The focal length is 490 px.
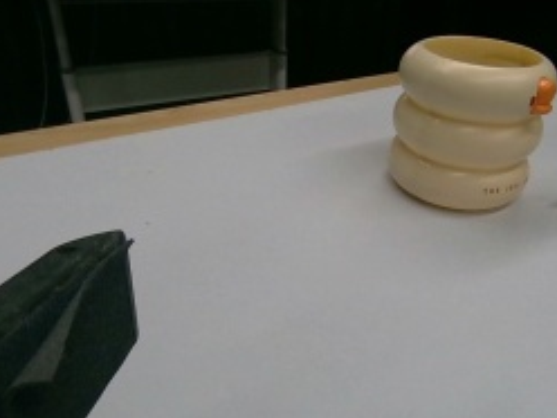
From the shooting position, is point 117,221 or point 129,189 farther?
point 129,189

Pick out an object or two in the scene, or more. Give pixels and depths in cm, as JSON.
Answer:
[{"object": "holder", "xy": [470, 126], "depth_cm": 30.0}]

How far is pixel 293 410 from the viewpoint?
201 millimetres

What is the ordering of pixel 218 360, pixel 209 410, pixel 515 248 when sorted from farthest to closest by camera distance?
pixel 515 248 → pixel 218 360 → pixel 209 410

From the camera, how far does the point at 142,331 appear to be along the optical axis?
0.24m

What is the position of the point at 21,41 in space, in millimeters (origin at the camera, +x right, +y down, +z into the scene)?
(-788, -515, 1589)

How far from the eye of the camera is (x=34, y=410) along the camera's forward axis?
6.5 centimetres

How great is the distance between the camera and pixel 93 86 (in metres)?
1.65

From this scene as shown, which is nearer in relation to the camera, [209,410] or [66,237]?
[209,410]

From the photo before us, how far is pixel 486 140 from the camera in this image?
29.9 centimetres

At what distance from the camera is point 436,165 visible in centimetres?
32.2

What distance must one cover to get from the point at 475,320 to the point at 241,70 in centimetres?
169.9

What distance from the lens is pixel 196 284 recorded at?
26.8cm

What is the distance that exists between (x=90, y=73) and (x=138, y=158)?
138.6 centimetres

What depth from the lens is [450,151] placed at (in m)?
0.31

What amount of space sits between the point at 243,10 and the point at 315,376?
5.747ft

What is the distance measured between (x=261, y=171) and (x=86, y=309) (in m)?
0.31

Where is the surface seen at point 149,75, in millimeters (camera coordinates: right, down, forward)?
(-434, -453, 1717)
